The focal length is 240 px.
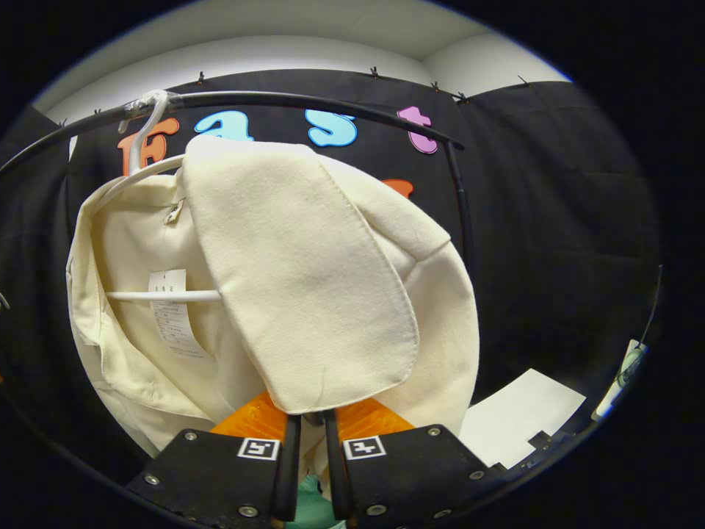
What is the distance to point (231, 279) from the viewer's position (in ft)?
0.28

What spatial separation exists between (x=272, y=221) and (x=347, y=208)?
1.31 inches

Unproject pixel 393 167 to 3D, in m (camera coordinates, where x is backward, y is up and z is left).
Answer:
(-0.867, 0.439, -0.180)

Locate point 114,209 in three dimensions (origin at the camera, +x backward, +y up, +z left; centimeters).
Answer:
(-11.5, 5.8, 19.9)

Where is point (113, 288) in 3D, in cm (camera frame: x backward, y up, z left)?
(-12.7, -2.3, 21.4)

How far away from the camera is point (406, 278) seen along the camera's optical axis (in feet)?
0.40

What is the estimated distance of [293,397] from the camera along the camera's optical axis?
0.279 feet

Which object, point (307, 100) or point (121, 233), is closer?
point (121, 233)

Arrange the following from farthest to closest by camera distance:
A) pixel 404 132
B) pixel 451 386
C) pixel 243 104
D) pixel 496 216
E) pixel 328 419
pixel 496 216
pixel 404 132
pixel 243 104
pixel 451 386
pixel 328 419

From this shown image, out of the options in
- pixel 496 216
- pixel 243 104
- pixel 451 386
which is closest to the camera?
pixel 451 386

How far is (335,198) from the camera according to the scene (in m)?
0.10

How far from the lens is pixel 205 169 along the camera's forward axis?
0.291 feet

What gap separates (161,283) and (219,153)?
124 mm

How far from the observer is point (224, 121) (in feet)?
2.04

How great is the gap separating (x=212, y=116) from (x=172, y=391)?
976 mm

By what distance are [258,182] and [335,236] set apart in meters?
0.04

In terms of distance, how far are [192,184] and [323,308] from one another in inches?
3.59

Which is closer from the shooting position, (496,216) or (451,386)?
(451,386)

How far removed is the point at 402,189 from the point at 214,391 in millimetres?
929

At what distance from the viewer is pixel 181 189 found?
13.6 centimetres

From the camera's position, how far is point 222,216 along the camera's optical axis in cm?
8.9

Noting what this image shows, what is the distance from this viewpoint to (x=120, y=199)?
114mm

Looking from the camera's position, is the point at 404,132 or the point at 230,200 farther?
the point at 404,132
